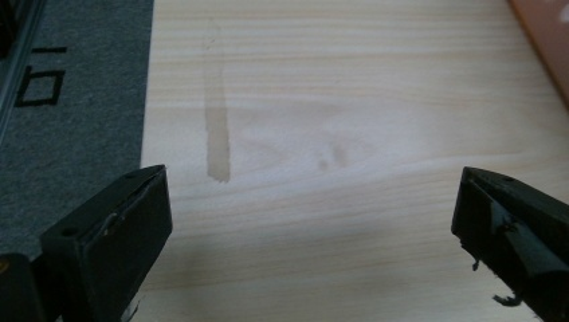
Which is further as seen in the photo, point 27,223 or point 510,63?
point 27,223

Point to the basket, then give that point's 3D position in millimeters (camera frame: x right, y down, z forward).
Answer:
(546, 34), at (137, -67, 152)

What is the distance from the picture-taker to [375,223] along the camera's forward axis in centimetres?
11.9

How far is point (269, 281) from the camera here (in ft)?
0.355

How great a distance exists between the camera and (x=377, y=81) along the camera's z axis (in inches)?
5.74

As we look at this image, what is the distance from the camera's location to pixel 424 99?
14.3 centimetres

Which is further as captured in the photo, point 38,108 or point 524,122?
point 38,108

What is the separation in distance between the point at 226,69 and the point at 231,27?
27 mm

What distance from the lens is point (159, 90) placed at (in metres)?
0.135

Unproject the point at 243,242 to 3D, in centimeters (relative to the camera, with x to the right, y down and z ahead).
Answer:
(-1.6, 3.1, 11.3)

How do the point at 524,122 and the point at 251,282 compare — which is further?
the point at 524,122

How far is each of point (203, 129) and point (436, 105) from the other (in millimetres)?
113

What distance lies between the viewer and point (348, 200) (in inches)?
4.80

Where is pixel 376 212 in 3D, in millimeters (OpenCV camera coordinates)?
(38, 21, 121)

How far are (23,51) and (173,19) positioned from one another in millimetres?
1070

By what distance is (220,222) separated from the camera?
4.53 inches

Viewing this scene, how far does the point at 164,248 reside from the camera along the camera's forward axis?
11.0 centimetres

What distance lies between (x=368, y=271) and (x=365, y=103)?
0.076m
